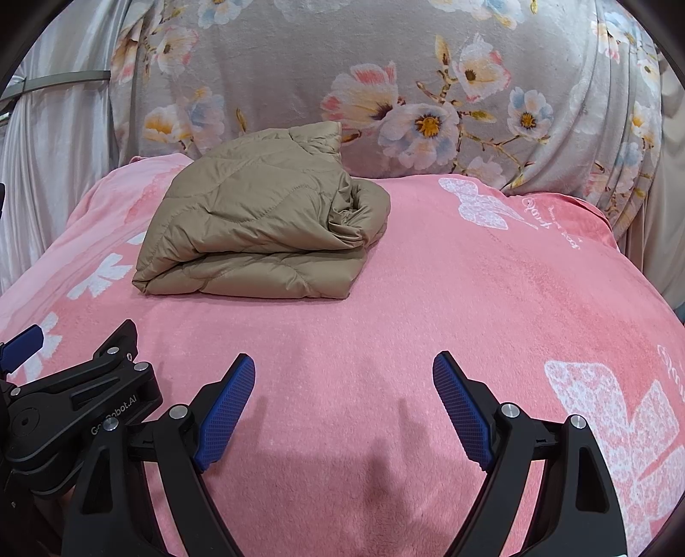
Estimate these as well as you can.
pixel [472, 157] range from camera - 60.7 cm
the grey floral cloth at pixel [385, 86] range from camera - 46.8 cm
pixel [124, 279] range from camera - 25.2 cm
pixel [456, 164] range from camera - 63.8 cm
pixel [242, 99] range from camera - 50.5 cm
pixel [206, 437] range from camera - 6.2 cm
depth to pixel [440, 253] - 32.8 cm
